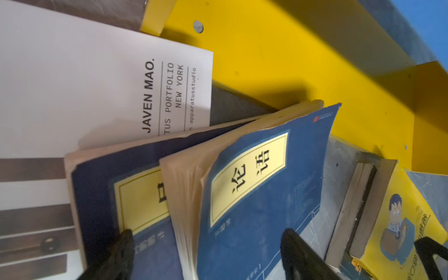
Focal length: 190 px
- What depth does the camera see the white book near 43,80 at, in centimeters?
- about 9 centimeters
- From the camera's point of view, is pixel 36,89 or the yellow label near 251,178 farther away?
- the yellow label near 251,178
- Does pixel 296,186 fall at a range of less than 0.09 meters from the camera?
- no
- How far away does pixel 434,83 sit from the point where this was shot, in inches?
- about 15 inches
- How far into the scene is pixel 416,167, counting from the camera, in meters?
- about 0.39 meters
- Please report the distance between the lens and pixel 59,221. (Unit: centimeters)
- about 10 centimeters
